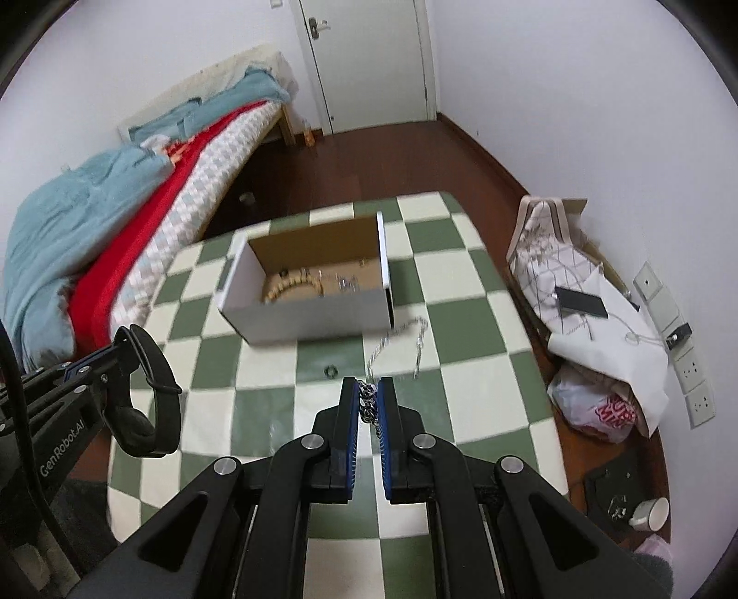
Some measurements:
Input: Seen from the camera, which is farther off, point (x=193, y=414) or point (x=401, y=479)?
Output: point (x=193, y=414)
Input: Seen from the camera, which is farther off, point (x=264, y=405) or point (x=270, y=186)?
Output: point (x=270, y=186)
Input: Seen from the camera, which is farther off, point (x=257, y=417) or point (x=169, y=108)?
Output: point (x=169, y=108)
